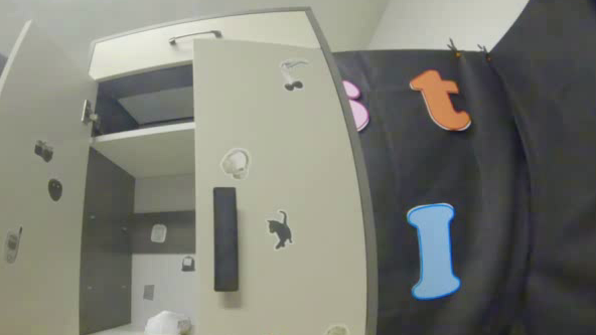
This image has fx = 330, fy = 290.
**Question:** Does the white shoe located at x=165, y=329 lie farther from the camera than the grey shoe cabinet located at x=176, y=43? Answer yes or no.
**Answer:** no

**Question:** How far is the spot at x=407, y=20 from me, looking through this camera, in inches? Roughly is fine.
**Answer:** 79 in

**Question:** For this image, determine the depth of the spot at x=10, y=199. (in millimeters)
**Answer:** 291 mm

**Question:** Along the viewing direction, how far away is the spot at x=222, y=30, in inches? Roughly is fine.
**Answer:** 26 in

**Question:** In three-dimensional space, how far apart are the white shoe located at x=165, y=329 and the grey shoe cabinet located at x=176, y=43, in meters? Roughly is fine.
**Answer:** 0.66 m

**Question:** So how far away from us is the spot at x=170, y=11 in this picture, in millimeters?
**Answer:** 1872 mm

